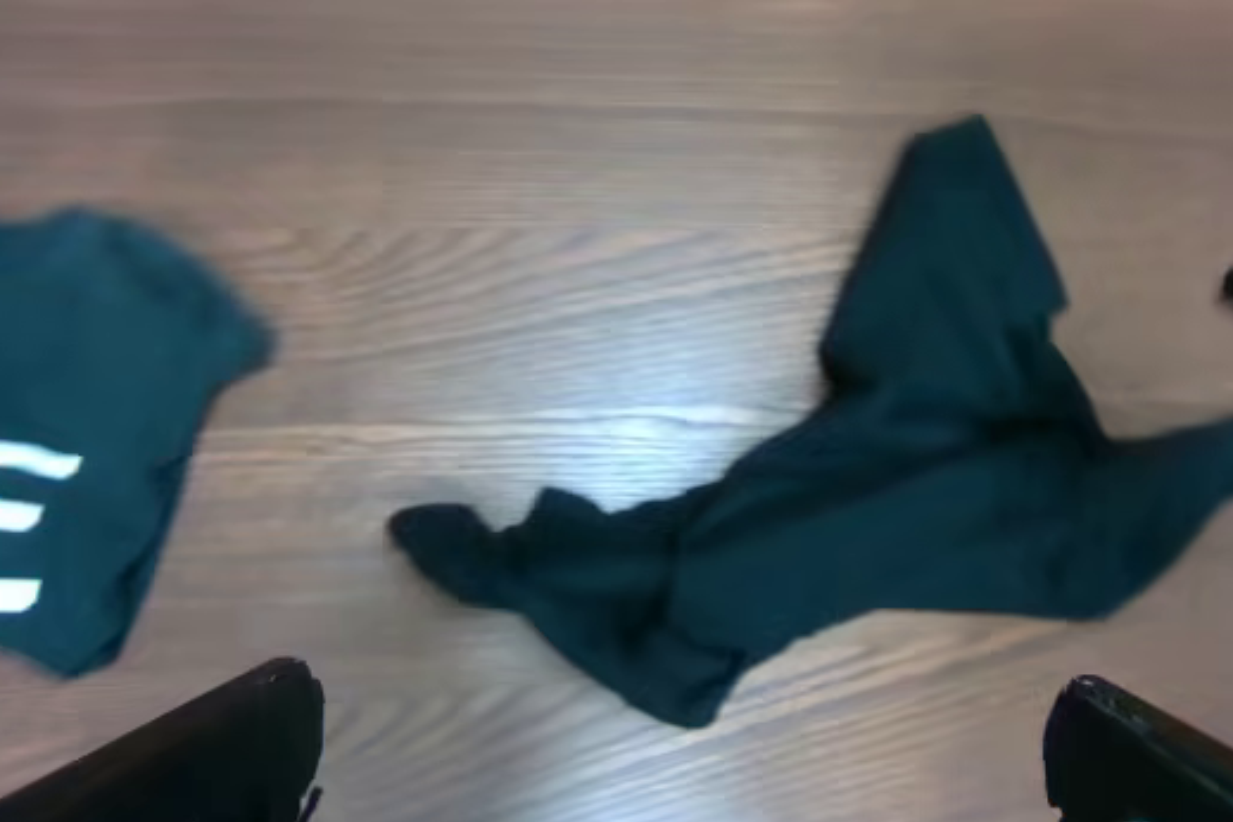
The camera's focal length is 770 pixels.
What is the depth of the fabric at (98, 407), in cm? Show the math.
True span ≈ 24.1 cm
Opposite edges: (98, 215), (98, 664)
Apparent span = 664 - 215 = 449 px
Distance from the camera = focal length × true span / apparent span = 770 × 24.1 / 449 = 41.3 cm
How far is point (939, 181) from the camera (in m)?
0.541
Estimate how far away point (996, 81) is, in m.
0.599
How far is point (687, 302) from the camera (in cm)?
51.6
